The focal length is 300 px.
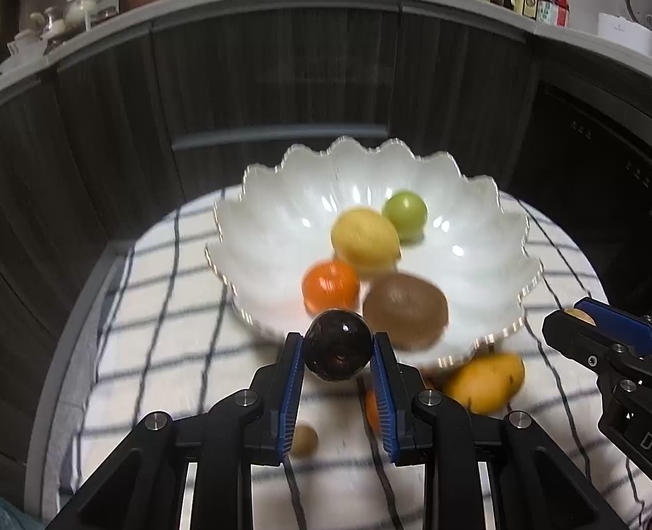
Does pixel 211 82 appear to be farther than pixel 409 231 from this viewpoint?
Yes

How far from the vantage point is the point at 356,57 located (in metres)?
0.590

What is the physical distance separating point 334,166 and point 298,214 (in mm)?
79

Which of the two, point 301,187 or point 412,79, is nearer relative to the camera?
point 301,187

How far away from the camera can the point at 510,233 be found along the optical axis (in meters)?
0.253

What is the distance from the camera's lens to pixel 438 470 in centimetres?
5.3

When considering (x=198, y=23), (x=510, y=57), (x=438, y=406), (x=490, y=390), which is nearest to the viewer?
(x=438, y=406)

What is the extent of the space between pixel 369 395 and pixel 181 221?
0.997ft

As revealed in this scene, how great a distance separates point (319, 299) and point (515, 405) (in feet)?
0.602

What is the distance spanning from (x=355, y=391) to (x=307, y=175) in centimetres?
23.9

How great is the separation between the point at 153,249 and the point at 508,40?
894mm

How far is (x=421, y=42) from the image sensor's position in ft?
1.811

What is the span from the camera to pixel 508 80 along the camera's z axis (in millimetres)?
596

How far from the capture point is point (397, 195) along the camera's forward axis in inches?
11.55

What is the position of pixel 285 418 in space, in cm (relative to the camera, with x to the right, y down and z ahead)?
(-1.1, 4.1, 7.3)

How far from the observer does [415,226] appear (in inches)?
11.47

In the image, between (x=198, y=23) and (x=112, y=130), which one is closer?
(x=198, y=23)

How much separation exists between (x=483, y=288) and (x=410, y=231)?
9.2cm

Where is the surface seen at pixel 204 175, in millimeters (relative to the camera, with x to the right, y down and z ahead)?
(-352, -255, 798)

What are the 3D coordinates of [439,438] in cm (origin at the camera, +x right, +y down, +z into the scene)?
(2.8, 4.3, 6.3)

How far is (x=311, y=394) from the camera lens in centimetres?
20.8

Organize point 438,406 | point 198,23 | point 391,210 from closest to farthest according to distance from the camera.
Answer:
point 438,406 → point 391,210 → point 198,23

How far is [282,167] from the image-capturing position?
32.3 centimetres
